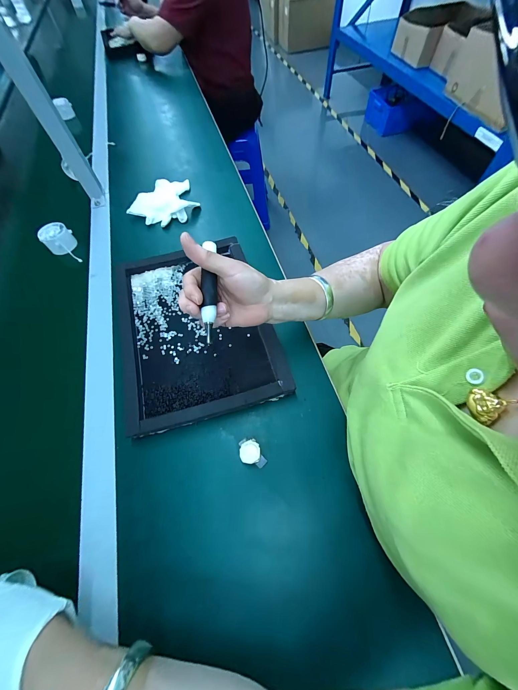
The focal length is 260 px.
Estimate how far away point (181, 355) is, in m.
0.380
